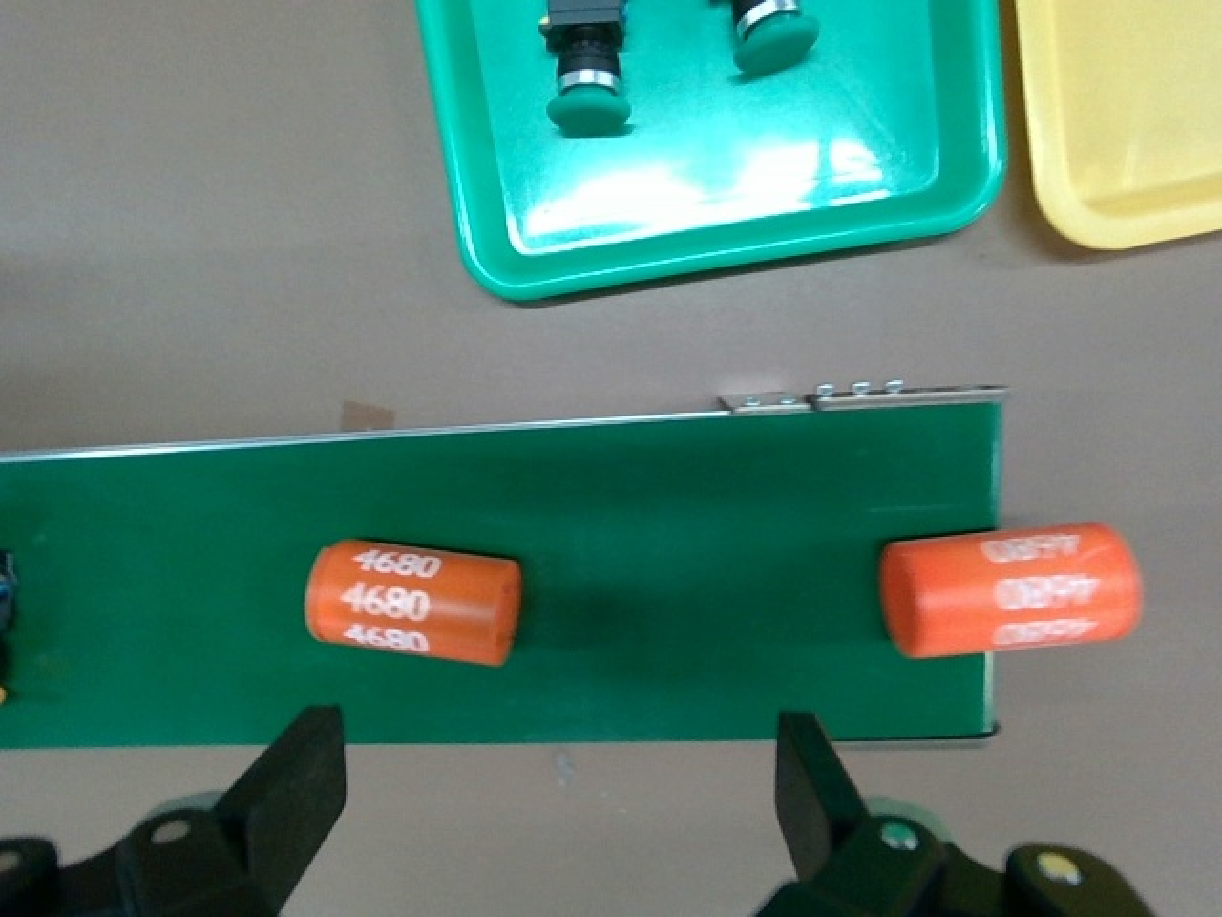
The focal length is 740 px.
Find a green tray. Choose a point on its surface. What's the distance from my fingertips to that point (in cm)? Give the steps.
Where the fingertips would meet: at (567, 730), depth ≈ 16.4 cm
Green tray: at (867, 144), depth ≈ 34.9 cm
Forward = object depth - fingertip depth = 34.9 - 16.4 = 18.5 cm
Right of the fingertips ≈ 13.1 cm
Down from the fingertips ≈ -21.1 cm
Distance = sqrt(forward^2 + right^2 + down^2) = sqrt(18.5^2 + 13.1^2 + (-21.1)^2) = 31.0 cm
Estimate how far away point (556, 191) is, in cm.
36.7
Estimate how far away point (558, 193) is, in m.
0.367
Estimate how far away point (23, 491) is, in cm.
34.4
